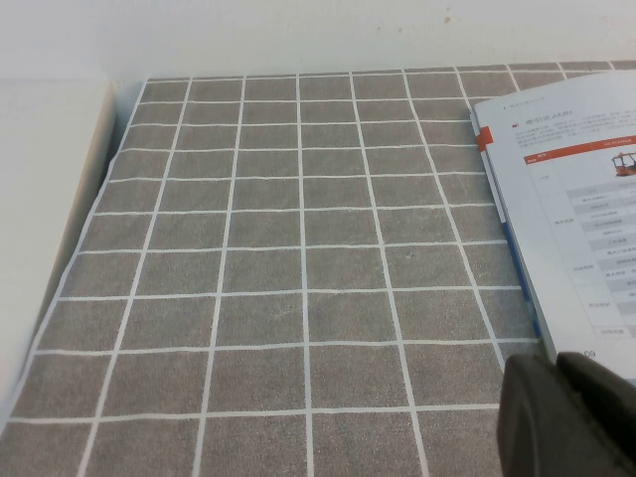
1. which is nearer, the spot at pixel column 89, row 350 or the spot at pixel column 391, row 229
The spot at pixel column 89, row 350
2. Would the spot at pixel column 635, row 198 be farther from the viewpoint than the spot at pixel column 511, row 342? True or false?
True
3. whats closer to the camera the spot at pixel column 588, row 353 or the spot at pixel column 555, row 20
The spot at pixel column 588, row 353
